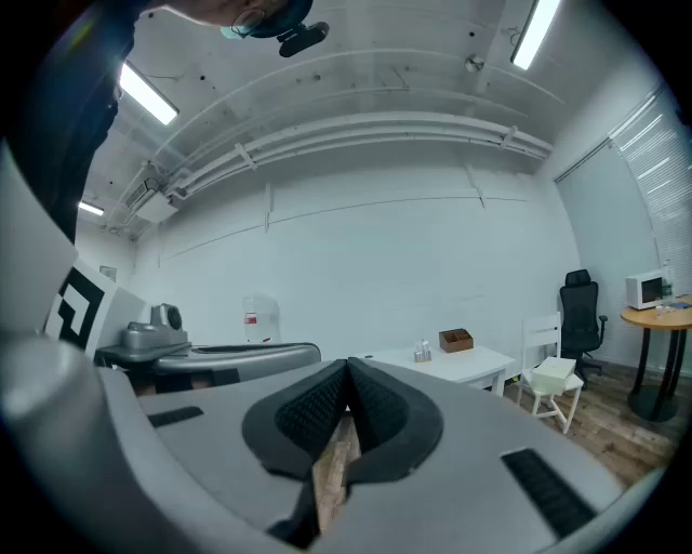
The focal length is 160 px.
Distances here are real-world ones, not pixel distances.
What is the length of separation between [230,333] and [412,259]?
7.157 ft

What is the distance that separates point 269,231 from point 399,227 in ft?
4.646

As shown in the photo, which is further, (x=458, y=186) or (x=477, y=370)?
(x=458, y=186)

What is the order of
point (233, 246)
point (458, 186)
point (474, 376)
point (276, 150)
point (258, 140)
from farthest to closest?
point (233, 246)
point (458, 186)
point (276, 150)
point (258, 140)
point (474, 376)

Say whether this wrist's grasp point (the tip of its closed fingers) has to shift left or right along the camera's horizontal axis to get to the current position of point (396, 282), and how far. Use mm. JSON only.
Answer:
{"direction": "right", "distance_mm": 455}

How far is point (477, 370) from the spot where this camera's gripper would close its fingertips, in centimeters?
92.3

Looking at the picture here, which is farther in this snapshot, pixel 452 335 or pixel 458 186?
pixel 458 186

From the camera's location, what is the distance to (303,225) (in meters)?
1.674

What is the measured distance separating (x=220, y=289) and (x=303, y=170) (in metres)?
1.819

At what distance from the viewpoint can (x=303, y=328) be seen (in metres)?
1.544

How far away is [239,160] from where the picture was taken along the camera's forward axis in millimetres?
1441

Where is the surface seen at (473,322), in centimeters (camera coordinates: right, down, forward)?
(122.1, 44.5, 134.1)

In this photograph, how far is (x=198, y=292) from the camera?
1.780 meters

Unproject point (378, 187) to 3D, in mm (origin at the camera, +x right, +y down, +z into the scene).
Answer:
(339, -991, 1653)

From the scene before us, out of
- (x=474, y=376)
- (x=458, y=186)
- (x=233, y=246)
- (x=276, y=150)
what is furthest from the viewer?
(x=233, y=246)

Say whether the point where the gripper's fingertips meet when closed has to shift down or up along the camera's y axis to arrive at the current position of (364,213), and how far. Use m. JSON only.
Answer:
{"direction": "up", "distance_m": 0.707}

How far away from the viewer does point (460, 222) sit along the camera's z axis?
146.9 cm

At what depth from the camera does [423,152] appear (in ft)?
5.416

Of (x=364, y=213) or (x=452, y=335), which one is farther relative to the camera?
(x=364, y=213)

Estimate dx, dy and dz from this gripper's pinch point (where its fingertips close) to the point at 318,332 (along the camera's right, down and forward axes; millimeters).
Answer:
(-281, 481, 1414)

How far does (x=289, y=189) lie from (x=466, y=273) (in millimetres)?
2179

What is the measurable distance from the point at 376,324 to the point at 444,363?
0.718 m

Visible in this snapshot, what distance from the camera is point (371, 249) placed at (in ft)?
5.092

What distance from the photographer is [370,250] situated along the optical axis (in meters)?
1.551

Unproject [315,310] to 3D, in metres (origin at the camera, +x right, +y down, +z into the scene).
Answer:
(-0.321, 0.316, 1.551)

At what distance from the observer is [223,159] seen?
1.263m

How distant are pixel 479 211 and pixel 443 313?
3.954ft
